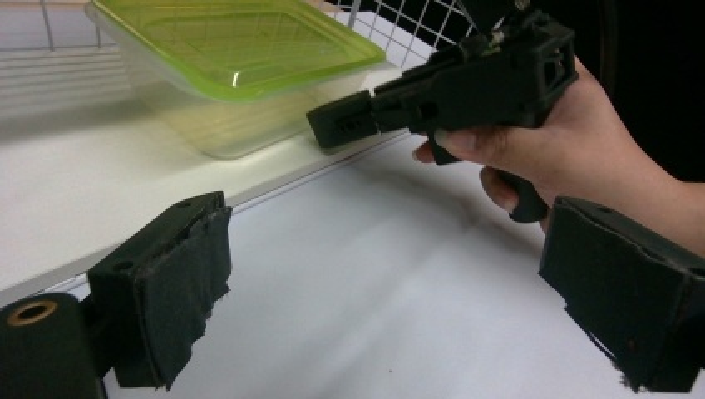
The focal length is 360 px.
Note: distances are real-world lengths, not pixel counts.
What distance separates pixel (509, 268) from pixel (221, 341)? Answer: 177 millimeters
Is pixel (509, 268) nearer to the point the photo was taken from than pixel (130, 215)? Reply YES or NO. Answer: NO
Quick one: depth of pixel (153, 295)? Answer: 62 millimeters
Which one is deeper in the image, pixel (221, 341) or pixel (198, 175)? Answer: pixel (198, 175)
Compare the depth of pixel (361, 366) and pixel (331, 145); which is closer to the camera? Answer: pixel (361, 366)
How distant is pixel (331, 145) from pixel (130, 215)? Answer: 113 millimeters
